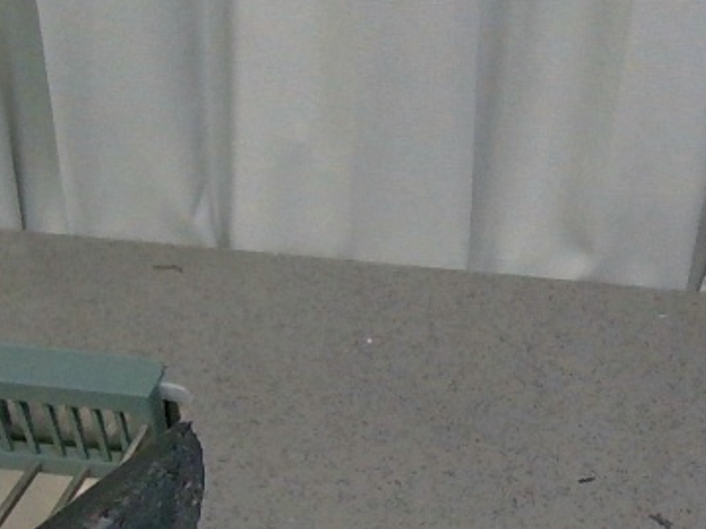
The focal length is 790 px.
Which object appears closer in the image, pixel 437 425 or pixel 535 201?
pixel 437 425

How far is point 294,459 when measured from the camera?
475 mm

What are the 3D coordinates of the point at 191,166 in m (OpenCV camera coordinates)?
(-0.132, -0.081, 0.683)

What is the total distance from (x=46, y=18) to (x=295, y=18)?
18.3cm

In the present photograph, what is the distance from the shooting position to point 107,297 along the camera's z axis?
63.2 centimetres

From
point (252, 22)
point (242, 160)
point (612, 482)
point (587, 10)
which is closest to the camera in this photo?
point (612, 482)

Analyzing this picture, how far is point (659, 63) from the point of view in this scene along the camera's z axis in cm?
54.4

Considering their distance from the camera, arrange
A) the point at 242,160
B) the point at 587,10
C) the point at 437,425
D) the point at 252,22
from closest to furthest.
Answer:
the point at 437,425 < the point at 587,10 < the point at 252,22 < the point at 242,160

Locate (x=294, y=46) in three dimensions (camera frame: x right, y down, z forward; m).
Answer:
(-0.042, -0.160, 0.598)

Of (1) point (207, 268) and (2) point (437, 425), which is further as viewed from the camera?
(1) point (207, 268)

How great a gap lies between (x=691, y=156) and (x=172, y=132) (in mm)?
410

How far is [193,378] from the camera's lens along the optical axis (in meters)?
0.55

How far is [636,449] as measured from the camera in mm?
474

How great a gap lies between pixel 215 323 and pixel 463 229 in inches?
8.27

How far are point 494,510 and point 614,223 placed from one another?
0.28m

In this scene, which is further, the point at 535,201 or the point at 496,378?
the point at 535,201

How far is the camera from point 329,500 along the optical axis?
44.5 cm

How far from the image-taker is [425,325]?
592 millimetres

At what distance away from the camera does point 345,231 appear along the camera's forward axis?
26.36 inches

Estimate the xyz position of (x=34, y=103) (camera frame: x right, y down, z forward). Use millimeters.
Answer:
(-257, -130, 683)

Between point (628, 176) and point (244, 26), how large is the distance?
30.9 cm

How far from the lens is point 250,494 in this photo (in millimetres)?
453

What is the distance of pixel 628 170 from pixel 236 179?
316 millimetres
